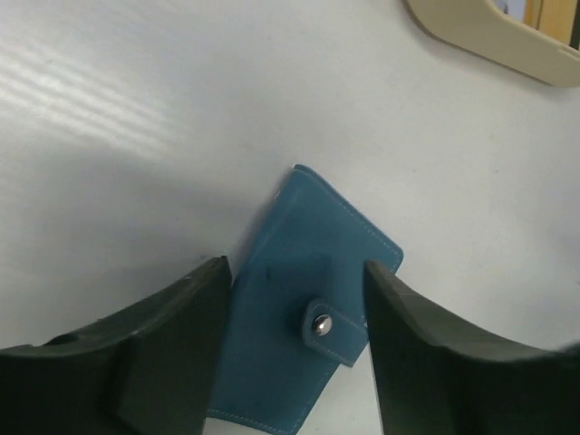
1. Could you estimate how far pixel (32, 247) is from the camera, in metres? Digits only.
0.135
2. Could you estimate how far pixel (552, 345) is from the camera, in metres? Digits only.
0.304
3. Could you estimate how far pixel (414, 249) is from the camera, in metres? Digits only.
0.219
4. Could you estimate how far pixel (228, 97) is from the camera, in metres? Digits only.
0.159
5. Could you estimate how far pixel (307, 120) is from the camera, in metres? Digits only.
0.177
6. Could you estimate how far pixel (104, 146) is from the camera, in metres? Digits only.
0.141
